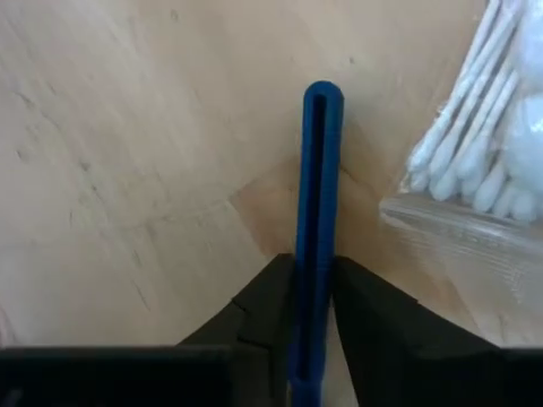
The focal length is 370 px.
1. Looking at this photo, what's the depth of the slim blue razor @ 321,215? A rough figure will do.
Close to 9 centimeters.
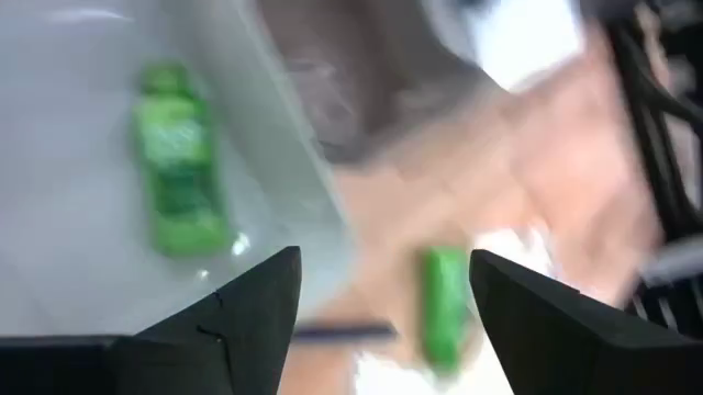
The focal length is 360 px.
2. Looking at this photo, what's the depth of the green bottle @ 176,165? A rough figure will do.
Close to 19 centimeters.
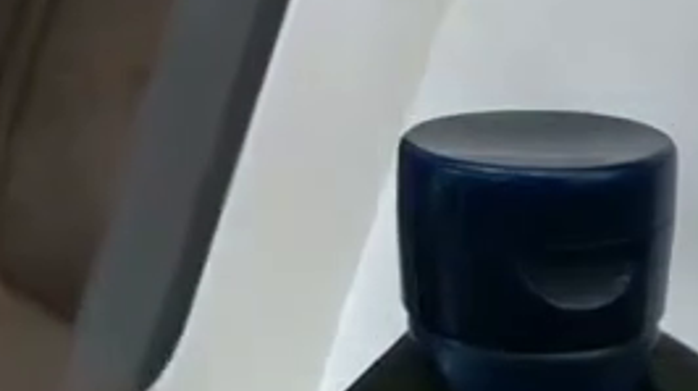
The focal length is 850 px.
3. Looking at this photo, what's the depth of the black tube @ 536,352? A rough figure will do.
Close to 8 centimeters.
